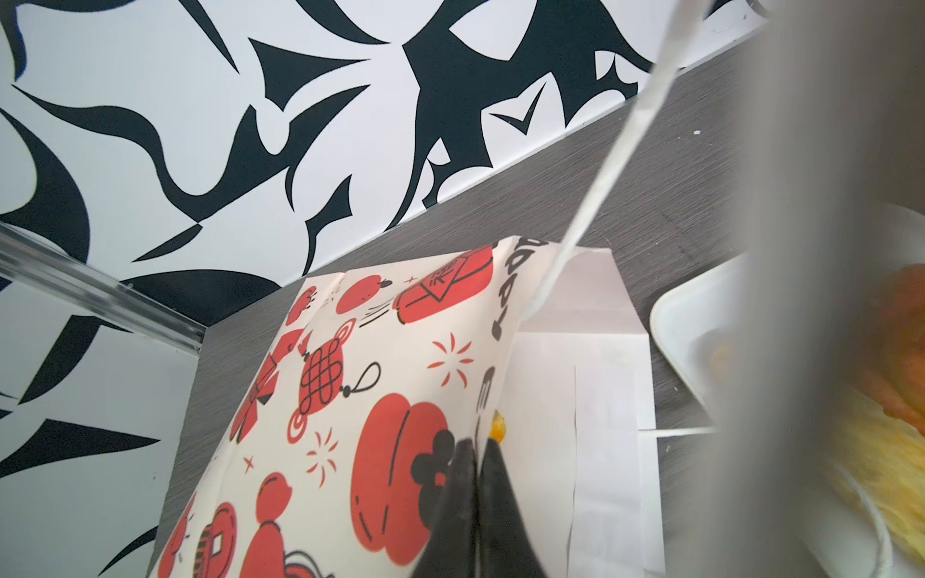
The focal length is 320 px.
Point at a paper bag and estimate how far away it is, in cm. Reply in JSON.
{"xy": [380, 380], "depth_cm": 14.1}
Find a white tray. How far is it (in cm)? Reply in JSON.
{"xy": [692, 314], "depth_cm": 27.3}
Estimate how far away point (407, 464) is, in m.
0.112
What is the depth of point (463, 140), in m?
0.454
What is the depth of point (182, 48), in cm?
30.8
